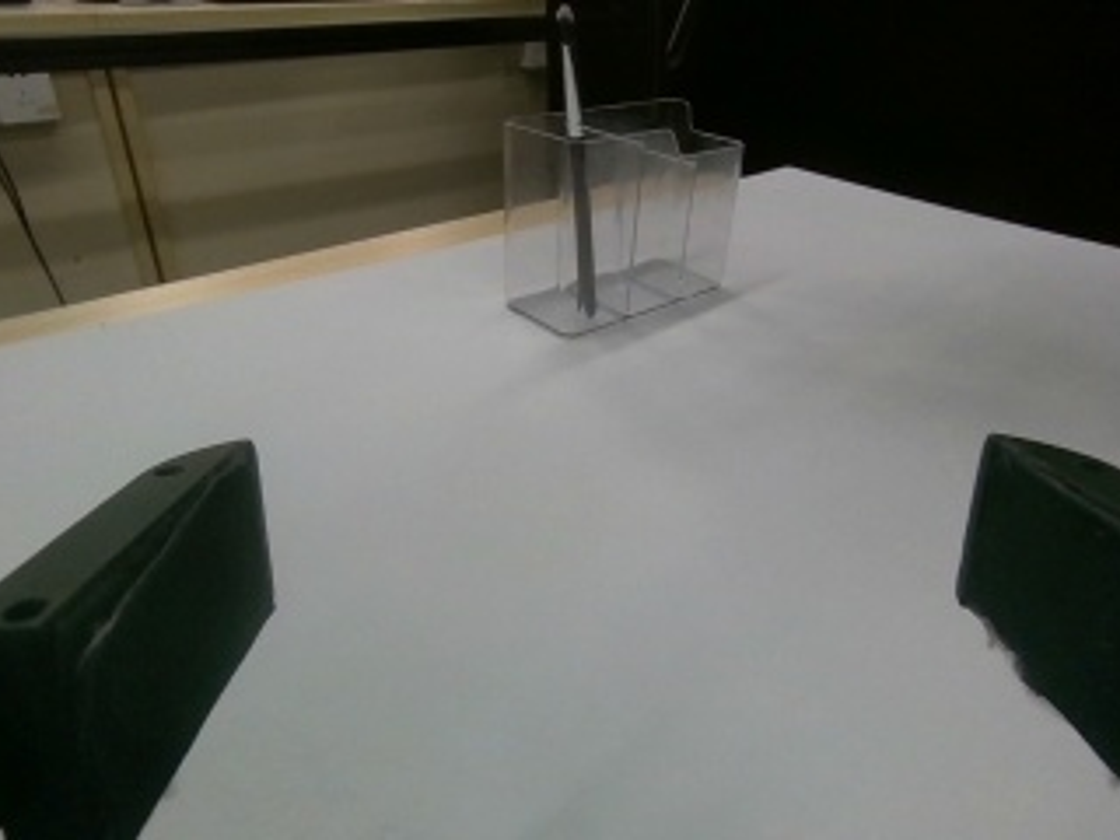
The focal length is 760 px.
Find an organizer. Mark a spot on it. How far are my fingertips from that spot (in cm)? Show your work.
Where the fingertips would meet: at (605, 471), depth: about 11.4 cm
Organizer: at (656, 169), depth: about 38.1 cm
Ahead = object depth - fingertip depth = 38.1 - 11.4 = 26.7 cm
Right of the fingertips: about 4.8 cm
Down from the fingertips: about -13.4 cm
Total distance = sqrt(ahead^2 + right^2 + down^2) = sqrt(26.7^2 + 4.8^2 + (-13.4)^2) = 30.3 cm
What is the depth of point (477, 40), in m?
1.25
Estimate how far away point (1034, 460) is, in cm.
8.2
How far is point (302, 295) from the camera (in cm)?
43.9
